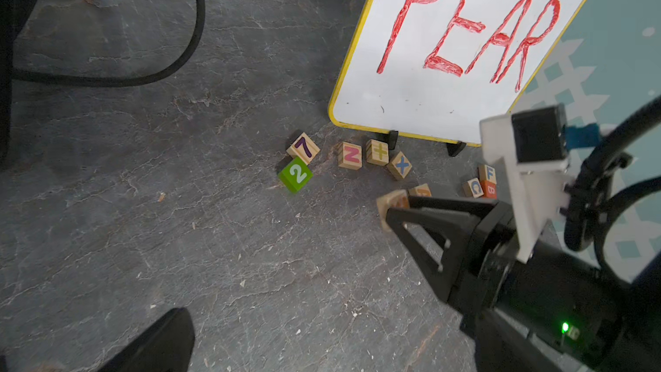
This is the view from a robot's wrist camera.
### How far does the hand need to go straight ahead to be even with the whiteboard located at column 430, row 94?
35.1cm

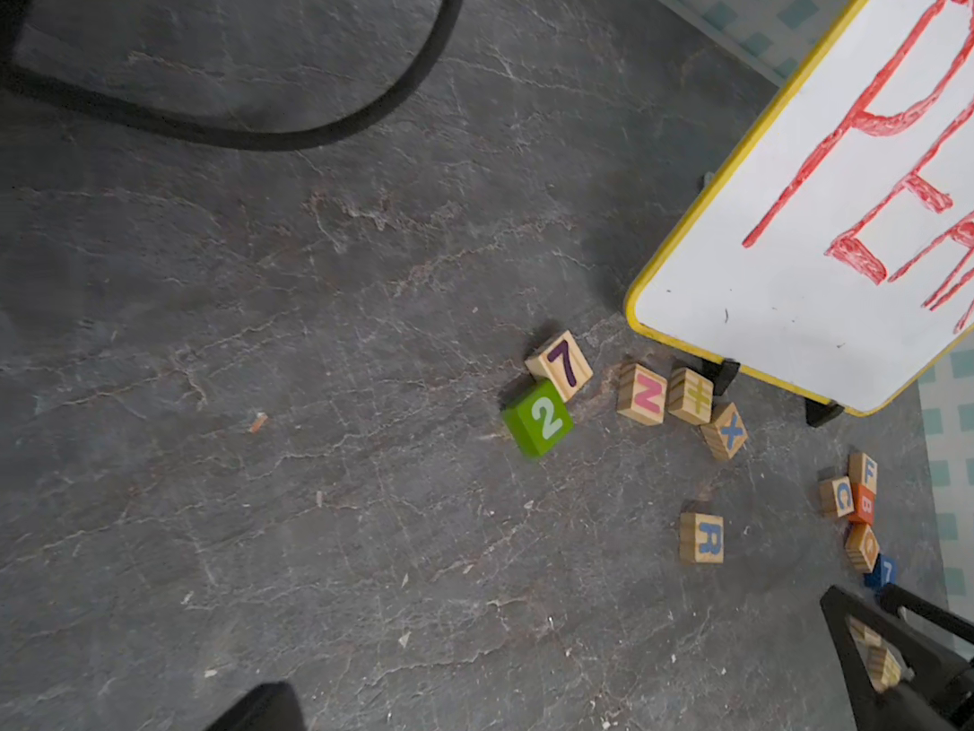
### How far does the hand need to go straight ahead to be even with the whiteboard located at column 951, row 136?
31.5cm

